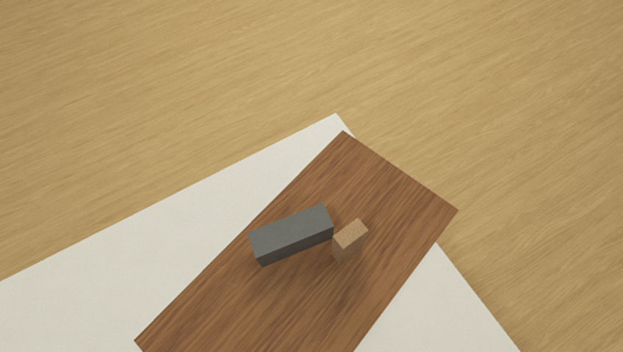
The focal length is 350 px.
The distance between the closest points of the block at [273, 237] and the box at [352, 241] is 0.022 meters.
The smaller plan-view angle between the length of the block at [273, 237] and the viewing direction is 71 deg.
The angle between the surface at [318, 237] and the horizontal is 90 deg.
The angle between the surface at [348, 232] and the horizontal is 0 deg.
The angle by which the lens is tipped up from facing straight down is 27 deg.
